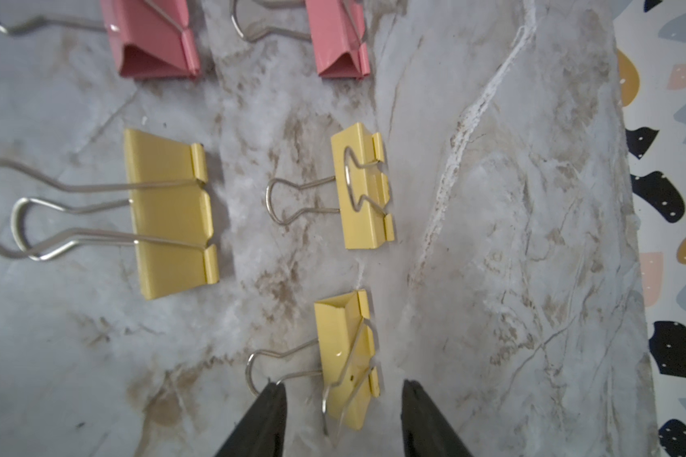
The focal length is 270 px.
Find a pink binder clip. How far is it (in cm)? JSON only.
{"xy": [338, 29], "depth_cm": 11.3}
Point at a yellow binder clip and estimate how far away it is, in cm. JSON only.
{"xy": [356, 147], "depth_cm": 11.8}
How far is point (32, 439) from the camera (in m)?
0.092
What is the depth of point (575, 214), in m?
0.213
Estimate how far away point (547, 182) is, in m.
0.198
